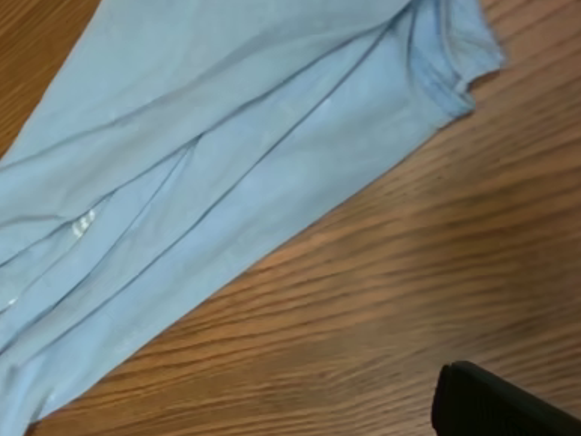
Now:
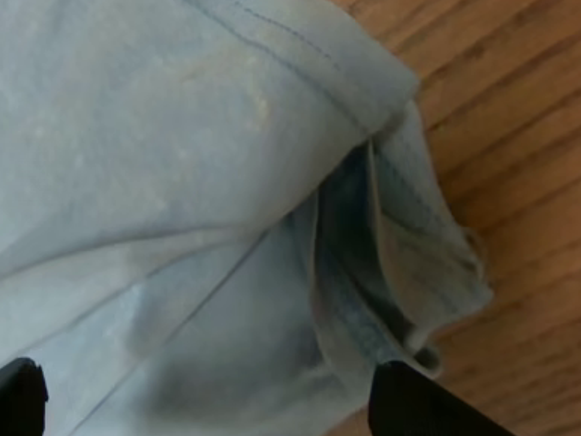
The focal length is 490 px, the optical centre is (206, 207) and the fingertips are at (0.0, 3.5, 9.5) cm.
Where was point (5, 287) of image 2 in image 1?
[228, 71]
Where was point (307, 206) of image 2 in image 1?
[406, 19]
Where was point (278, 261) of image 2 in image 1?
[386, 55]
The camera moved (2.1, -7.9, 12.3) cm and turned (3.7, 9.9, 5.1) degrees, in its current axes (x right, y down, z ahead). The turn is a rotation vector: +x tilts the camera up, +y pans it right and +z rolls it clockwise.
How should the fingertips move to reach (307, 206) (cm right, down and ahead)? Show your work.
In image 1: (406, 19)
Lens distortion: small
Without the rotation = (406, 19) rotated by (-3.7, -9.9, -5.1) degrees = (295, 51)
Disparity in y = 51 - 206 = -155 px
Pixels from centre = 51 - 207 = -156 px
Depth = (focal length * move down - pixels from centre * move ahead) / disparity = (490 * (-7.9) - (-156) * 12.3) / (-155) = (-3871 - (-1918.8)) / (-155) = -1952.2 / (-155) = 12.6 cm
Right of the camera = (x - centre x) * depth / focal length = (307 - 206) * 12.6 / 490 = 2.6 cm
Down from the camera = (y - centre y) * depth / focal length = (206 - 207) * 12.6 / 490 = 0.0 cm
From the fingertips = (right, down, depth) - fingertips = (2.6, 0.0, 12.6) - (0.0, 3.5, 9.5) = (2.6, -3.5, 3.1) cm
Is that point where the fingertips would close? no
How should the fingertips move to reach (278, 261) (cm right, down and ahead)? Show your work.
In image 1: (386, 55)
Lens distortion: small
Without the rotation = (386, 55) rotated by (-3.7, -9.9, -5.1) degrees = (281, 84)
Disparity in y = 84 - 261 = -177 px
Pixels from centre = 84 - 207 = -123 px
Depth = (focal length * move down - pixels from centre * move ahead) / disparity = (490 * (-7.9) - (-123) * 12.3) / (-177) = (-3871 - (-1512.9)) / (-177) = -2358.1 / (-177) = 13.3 cm
Right of the camera = (x - centre x) * depth / focal length = (278 - 206) * 13.3 / 490 = 2.0 cm
Down from the camera = (y - centre y) * depth / focal length = (261 - 207) * 13.3 / 490 = 1.5 cm
From the fingertips = (right, down, depth) - fingertips = (2.0, 1.5, 13.3) - (0.0, 3.5, 9.5) = (2.0, -2.0, 3.8) cm
Is that point where the fingertips would close? no
